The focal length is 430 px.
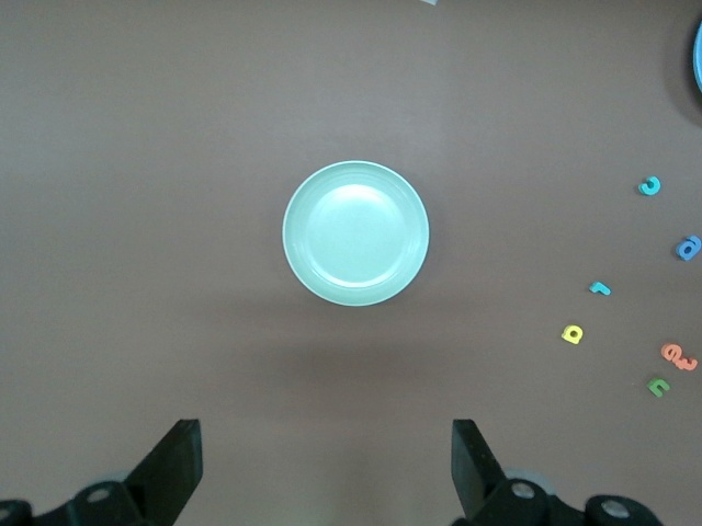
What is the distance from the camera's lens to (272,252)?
1.984ft

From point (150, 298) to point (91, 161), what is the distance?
20.7 cm

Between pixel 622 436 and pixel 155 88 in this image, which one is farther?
pixel 622 436

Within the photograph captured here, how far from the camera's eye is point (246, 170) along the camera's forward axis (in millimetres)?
587

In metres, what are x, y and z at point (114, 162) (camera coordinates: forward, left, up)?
(0.586, 0.333, 0.146)

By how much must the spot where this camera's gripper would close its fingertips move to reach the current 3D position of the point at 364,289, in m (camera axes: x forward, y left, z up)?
(0.434, -0.025, 0.031)

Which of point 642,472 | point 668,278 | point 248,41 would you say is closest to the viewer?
point 248,41

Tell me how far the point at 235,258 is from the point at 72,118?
29.0cm

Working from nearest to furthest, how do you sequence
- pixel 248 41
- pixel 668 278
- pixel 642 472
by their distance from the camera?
pixel 248 41, pixel 668 278, pixel 642 472

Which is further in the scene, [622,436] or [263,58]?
[622,436]

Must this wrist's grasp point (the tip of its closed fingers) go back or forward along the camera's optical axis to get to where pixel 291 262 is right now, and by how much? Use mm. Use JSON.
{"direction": "forward", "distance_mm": 419}

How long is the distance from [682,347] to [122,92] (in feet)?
2.885

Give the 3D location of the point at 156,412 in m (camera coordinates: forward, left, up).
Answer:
(0.642, 0.301, -0.220)

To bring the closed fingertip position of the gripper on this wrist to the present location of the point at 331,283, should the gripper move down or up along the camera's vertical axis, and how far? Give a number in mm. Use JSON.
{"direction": "up", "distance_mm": 41}

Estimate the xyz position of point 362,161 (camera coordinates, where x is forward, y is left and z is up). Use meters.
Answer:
(0.556, -0.011, 0.139)

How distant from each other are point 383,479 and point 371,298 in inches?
11.59

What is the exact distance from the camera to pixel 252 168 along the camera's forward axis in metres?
0.587

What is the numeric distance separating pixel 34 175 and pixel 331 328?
46.9 centimetres

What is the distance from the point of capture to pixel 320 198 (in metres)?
0.584

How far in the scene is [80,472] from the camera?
0.657 meters

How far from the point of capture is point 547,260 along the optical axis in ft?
1.985

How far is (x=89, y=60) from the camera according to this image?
56.6 cm

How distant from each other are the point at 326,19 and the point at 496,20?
8.84 inches

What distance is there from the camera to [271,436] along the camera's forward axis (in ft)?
2.123

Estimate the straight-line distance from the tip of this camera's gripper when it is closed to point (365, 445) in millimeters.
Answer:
529

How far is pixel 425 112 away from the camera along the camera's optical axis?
57.5 cm
